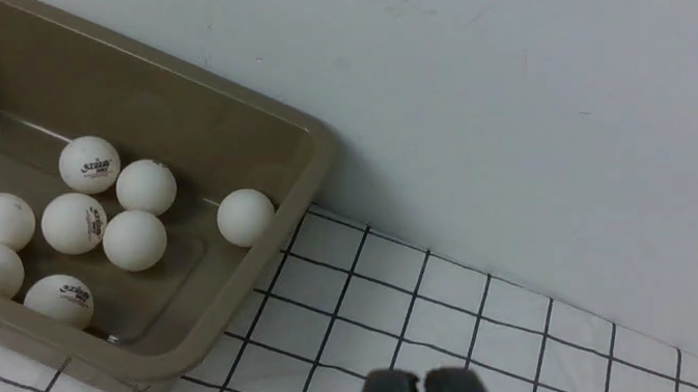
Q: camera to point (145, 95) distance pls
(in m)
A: I'd say 0.660 metres.
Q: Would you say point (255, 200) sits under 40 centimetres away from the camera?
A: no
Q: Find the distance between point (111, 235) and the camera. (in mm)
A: 626 millimetres or so.
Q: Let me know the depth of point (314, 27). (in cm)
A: The camera is 59.7 centimetres from point (314, 27).
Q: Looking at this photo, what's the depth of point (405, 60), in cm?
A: 58.9 centimetres, roughly.
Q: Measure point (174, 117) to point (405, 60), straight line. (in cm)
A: About 17.6 centimetres, straight-line.
